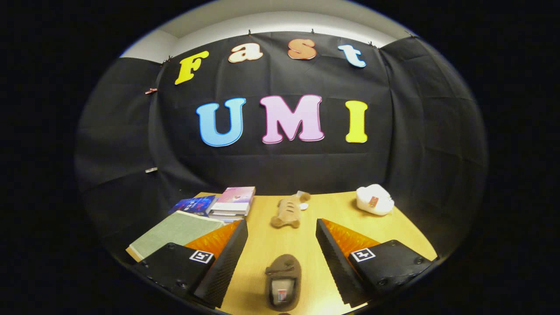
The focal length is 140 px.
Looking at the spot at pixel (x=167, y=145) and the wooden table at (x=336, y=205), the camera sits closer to the wooden table at (x=336, y=205).
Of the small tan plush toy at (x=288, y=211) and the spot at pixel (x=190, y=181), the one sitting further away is the spot at pixel (x=190, y=181).
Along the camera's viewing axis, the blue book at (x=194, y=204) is 606 mm out.
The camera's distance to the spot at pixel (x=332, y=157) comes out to 830 mm.
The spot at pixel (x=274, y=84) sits 720 mm from the camera.
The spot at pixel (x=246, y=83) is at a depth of 717 mm.
